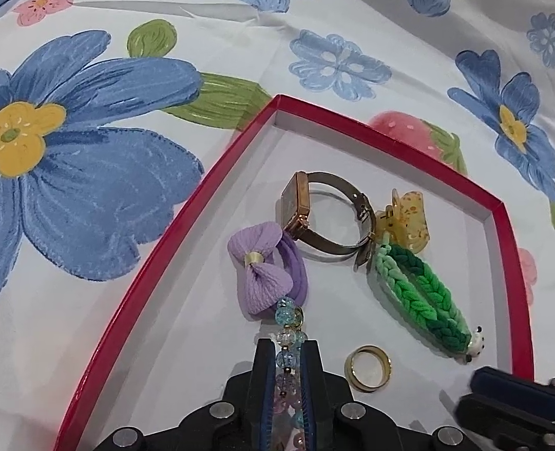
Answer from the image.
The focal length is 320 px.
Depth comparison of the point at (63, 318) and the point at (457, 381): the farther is the point at (457, 381).
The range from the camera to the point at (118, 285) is 128 mm.
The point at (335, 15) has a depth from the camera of 322 mm.
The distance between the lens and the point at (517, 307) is 162 mm.
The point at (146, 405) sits 104 mm from the camera.
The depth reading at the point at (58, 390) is 92 mm.
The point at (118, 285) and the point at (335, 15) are 372 mm apart.
